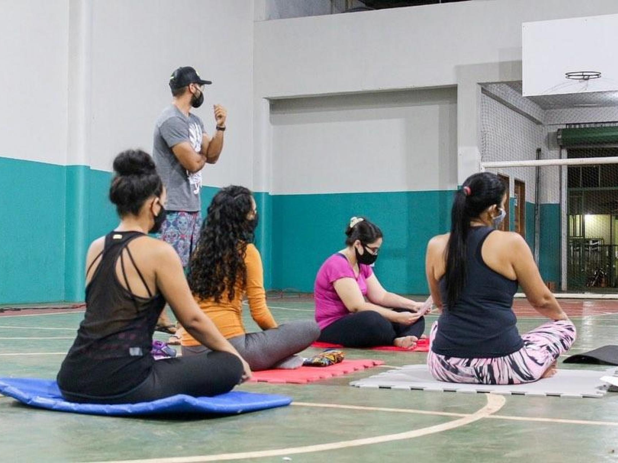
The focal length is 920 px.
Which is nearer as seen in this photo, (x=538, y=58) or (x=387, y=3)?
(x=538, y=58)

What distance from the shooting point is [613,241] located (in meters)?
20.9

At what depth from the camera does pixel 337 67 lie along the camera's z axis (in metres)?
15.3

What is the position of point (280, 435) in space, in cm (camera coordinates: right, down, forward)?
(-10, 69, 313)

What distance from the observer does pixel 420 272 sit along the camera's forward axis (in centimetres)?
1510

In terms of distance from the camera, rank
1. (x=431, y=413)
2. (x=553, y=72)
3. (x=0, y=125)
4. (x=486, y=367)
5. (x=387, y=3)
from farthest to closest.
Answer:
(x=387, y=3)
(x=553, y=72)
(x=0, y=125)
(x=486, y=367)
(x=431, y=413)

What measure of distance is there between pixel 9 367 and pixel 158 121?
1.83 metres

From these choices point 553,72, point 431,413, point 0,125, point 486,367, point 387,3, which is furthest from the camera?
point 387,3

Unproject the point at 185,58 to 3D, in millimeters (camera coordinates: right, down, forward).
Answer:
(-1870, -2626, 13954)

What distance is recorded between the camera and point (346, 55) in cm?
1523

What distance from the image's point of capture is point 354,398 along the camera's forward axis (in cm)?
405

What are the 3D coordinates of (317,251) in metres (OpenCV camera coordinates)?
(0.14, 0.34, 15.72)

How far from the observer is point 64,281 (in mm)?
11596

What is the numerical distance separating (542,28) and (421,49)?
83.6 inches

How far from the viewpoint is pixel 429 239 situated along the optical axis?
1519 cm

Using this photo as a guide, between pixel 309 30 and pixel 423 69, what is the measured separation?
2.15 m

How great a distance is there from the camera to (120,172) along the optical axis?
3.44m

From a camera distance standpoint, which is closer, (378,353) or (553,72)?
(378,353)

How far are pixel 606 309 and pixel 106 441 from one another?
8877 millimetres

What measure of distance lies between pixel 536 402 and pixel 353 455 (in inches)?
54.6

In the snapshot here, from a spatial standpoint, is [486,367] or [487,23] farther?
[487,23]

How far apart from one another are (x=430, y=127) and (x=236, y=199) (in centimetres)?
1109

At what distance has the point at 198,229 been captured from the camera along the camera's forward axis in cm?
609
